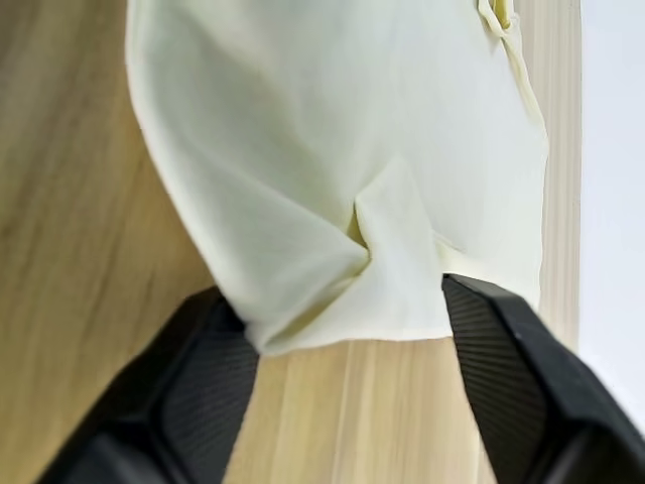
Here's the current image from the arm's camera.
Point (381,424) or point (81,232), which one's closer?
point (81,232)
How far off is point (151,265) from whoever took this picture? Report lengths in cm. Just the number.
8.3
farther from camera: point (251,48) or point (167,324)?
point (251,48)
